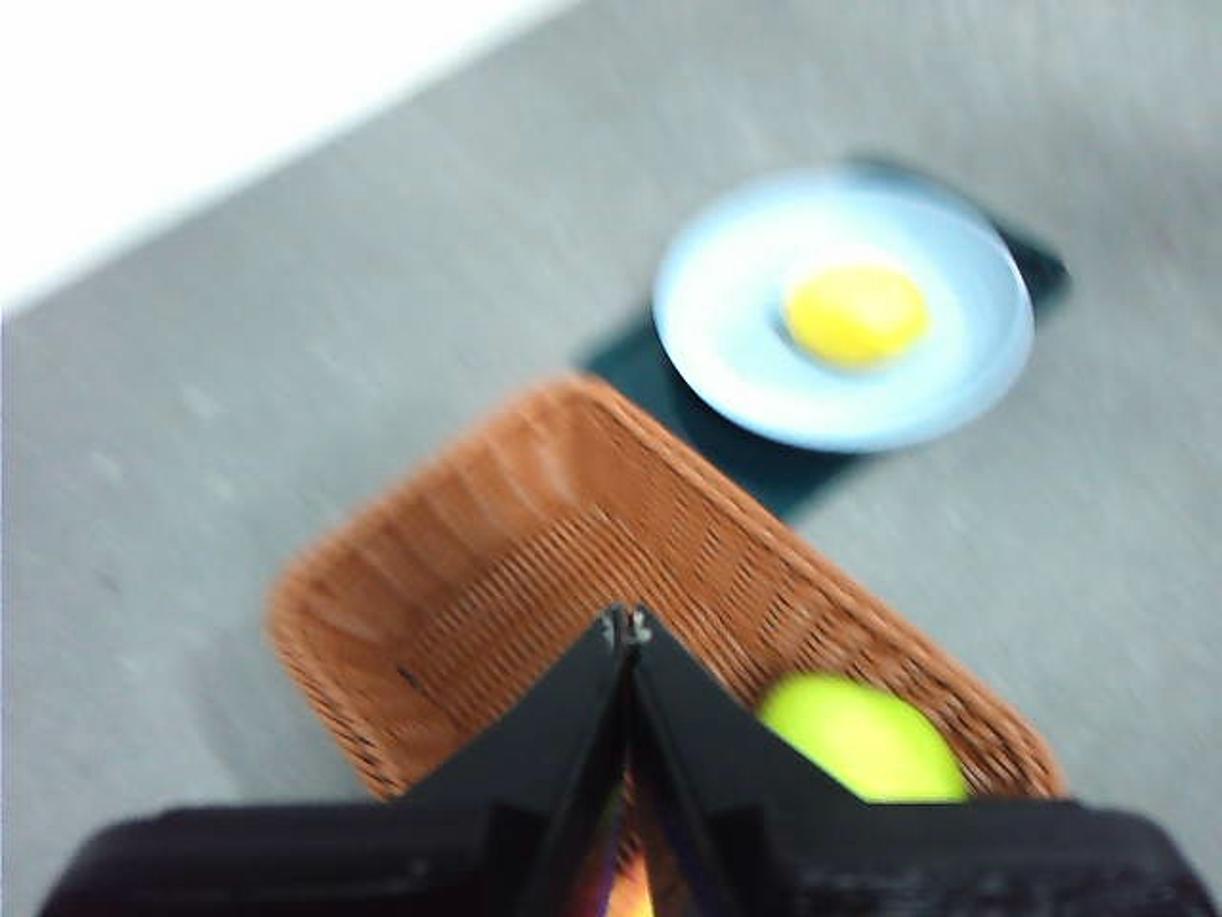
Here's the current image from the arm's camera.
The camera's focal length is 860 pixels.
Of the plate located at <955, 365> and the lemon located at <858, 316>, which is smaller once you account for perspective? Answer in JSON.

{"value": "lemon"}

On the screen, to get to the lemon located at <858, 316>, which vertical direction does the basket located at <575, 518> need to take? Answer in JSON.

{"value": "up"}

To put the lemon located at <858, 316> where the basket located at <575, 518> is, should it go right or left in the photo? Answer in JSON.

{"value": "left"}

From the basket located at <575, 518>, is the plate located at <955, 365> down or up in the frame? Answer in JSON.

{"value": "up"}

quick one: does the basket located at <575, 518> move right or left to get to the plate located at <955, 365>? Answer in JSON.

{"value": "right"}

